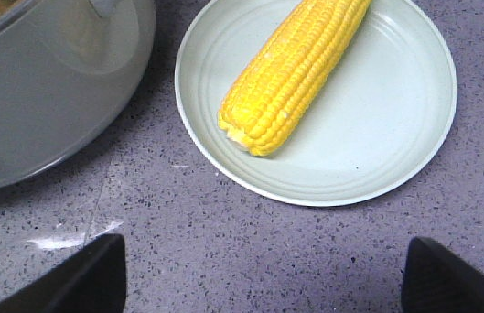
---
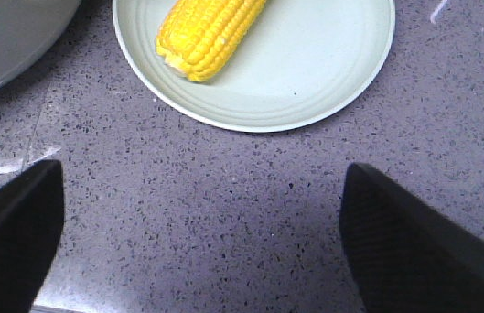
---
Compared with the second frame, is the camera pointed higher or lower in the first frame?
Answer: higher
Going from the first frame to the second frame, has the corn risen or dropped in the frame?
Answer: risen
